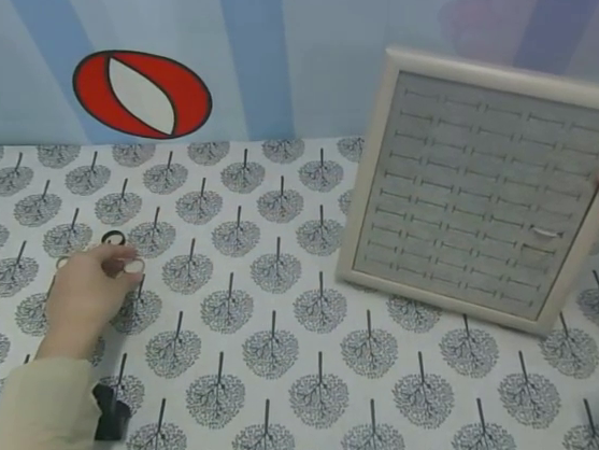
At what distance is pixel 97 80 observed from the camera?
0.570 meters

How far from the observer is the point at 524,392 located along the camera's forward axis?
471 millimetres

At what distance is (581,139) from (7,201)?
0.570 meters

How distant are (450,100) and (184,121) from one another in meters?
0.316

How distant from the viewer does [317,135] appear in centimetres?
65.6

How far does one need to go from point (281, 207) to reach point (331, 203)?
5.4 centimetres

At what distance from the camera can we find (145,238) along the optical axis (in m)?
0.580

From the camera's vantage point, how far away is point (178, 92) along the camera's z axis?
0.579 meters

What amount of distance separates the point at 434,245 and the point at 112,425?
0.304 m

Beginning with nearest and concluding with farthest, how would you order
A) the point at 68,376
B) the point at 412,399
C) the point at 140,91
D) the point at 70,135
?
the point at 68,376 → the point at 412,399 → the point at 140,91 → the point at 70,135

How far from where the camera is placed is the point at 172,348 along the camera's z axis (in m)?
0.508

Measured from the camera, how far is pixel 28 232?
23.22 inches

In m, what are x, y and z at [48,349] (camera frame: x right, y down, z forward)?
(-0.186, 0.102, 0.422)

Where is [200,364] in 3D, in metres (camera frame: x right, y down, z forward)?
(-0.087, 0.135, 0.497)

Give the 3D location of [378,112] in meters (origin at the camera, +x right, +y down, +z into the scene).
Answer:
(0.063, -0.100, 0.441)

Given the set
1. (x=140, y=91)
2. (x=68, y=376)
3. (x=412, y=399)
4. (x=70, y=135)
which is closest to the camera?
(x=68, y=376)

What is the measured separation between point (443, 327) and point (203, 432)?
23.0cm

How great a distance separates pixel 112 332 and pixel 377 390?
247 mm

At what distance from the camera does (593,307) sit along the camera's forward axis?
0.511m

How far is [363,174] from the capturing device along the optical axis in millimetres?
468

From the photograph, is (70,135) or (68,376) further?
(70,135)

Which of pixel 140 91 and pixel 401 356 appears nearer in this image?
pixel 401 356
